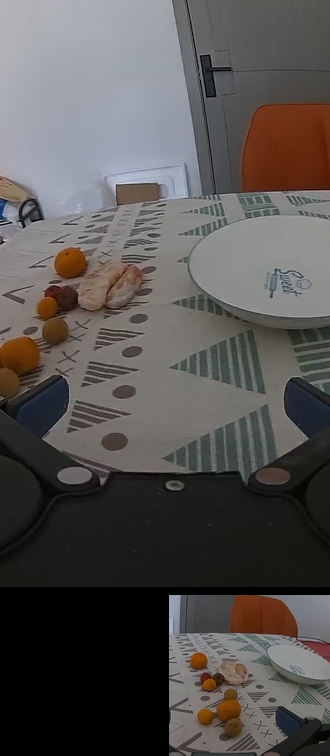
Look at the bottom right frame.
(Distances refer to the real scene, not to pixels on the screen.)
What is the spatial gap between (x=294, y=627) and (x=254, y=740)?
0.906 metres

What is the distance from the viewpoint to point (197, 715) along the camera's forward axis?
0.240 metres

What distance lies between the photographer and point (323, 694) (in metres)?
0.386

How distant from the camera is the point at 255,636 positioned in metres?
0.680

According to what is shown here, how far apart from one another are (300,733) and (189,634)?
575 millimetres

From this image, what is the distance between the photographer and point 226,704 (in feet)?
0.829

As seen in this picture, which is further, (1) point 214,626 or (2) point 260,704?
(1) point 214,626

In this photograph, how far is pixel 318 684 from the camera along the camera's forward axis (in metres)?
0.388

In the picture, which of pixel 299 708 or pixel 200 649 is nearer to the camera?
pixel 299 708

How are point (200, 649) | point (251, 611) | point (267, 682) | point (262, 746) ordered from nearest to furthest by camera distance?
point (262, 746) → point (267, 682) → point (200, 649) → point (251, 611)

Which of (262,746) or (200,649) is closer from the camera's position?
(262,746)

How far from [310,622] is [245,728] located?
1178 millimetres

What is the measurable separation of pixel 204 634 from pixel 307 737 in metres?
0.593

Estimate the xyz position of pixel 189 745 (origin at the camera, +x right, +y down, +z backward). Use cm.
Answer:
(-8.0, 9.8, -20.5)

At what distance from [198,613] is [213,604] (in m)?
0.187

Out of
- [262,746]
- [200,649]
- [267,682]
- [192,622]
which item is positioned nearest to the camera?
[262,746]

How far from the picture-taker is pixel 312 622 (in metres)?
1.184

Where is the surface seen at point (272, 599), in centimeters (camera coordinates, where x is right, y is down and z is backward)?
(16.7, -49.1, -99.4)

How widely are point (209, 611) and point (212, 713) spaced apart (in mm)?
1654

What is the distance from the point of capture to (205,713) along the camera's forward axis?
0.241m

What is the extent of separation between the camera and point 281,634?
3.347ft

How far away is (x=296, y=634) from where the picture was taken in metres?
1.022

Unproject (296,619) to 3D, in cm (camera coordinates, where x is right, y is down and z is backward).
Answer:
(41.9, -46.9, -133.3)
